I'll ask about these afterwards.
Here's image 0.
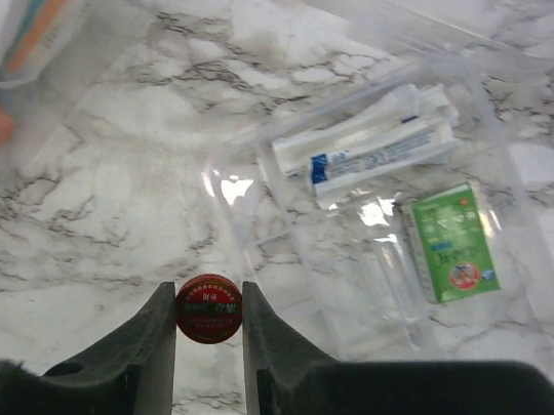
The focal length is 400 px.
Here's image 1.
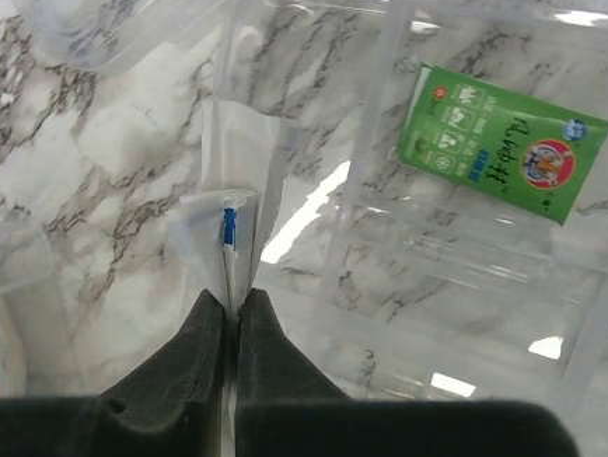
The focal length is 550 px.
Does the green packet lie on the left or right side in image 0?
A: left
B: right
B
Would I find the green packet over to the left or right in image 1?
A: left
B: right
B
